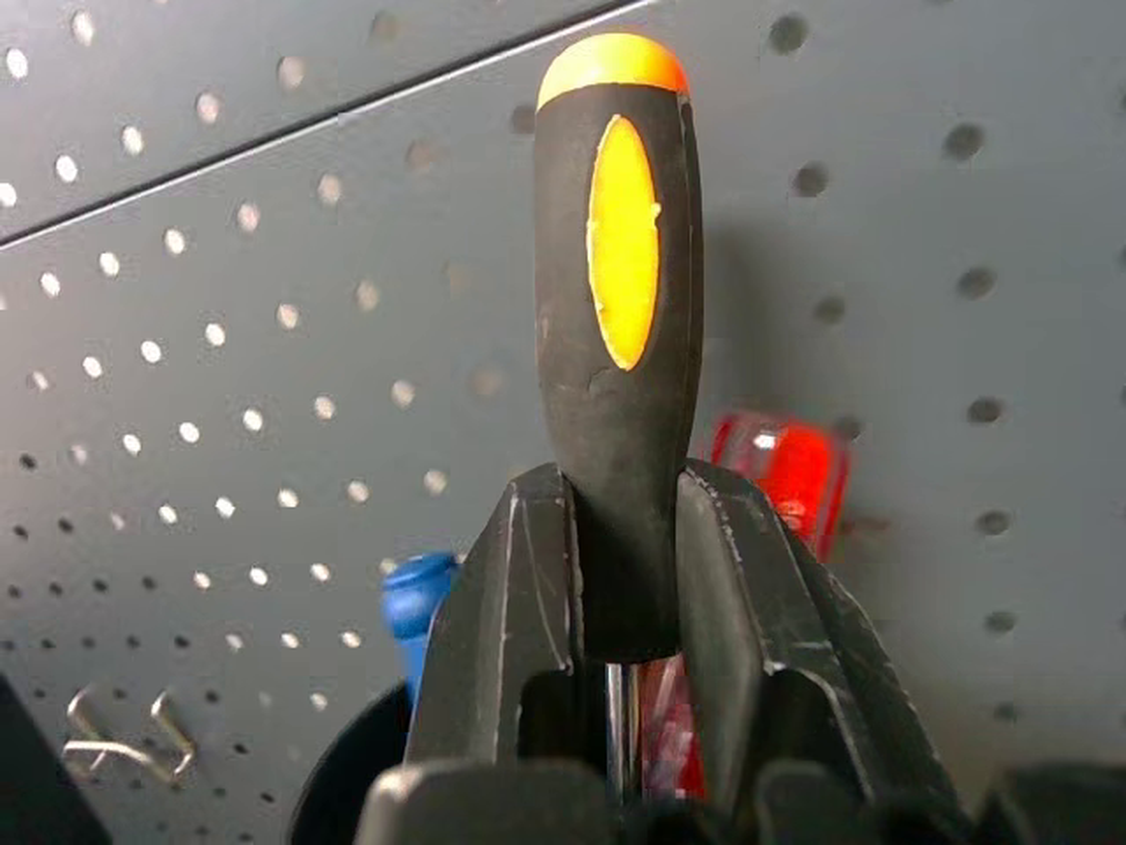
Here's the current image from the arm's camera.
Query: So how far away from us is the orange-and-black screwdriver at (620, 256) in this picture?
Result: 8.5 cm.
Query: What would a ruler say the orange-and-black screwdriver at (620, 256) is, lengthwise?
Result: 8.0 cm.
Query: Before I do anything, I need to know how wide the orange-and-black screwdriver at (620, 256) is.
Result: 2.1 cm.
